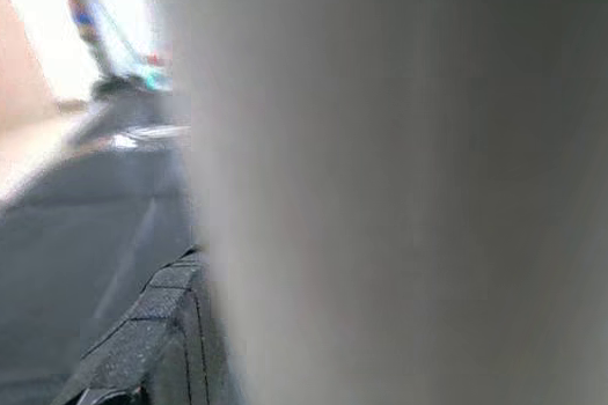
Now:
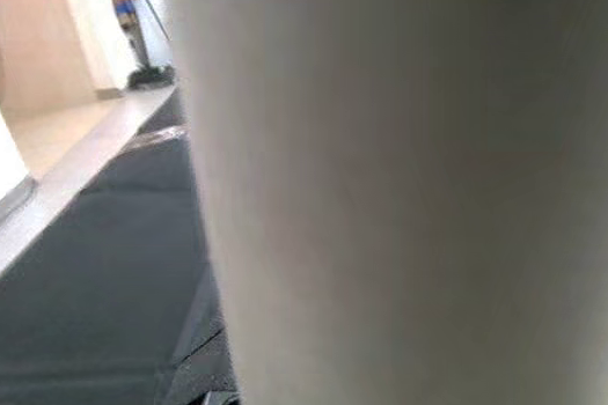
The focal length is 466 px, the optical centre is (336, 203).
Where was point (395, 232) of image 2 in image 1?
out of view
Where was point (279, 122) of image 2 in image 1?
out of view
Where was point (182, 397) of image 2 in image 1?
on the gripper
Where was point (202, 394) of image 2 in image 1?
on the gripper
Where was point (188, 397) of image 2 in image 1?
on the gripper
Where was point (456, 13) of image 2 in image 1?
out of view
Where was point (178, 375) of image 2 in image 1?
on the gripper
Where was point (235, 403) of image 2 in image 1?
on the gripper
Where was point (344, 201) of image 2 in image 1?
out of view
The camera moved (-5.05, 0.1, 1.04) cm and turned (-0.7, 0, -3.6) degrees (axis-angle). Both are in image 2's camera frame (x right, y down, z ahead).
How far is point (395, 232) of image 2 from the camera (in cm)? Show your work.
In image 1: out of view, so can't triangulate
Depth ≈ 4.2 cm
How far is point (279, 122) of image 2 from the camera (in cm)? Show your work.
In image 1: out of view, so can't triangulate
Depth ≈ 4.1 cm
